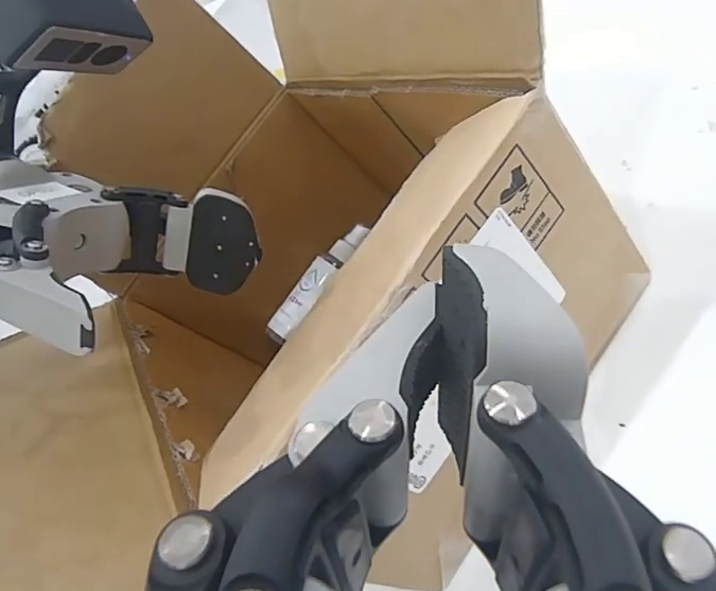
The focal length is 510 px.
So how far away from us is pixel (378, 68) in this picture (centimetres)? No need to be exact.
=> Approximately 30 cm.
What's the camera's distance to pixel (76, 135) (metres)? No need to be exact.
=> About 0.39 m from the camera.
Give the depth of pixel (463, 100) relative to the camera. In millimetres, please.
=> That's 251 mm.
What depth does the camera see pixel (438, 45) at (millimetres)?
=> 247 mm, roughly.
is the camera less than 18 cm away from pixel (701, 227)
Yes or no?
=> No.
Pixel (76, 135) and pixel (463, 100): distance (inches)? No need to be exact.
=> My estimate is 11 in.
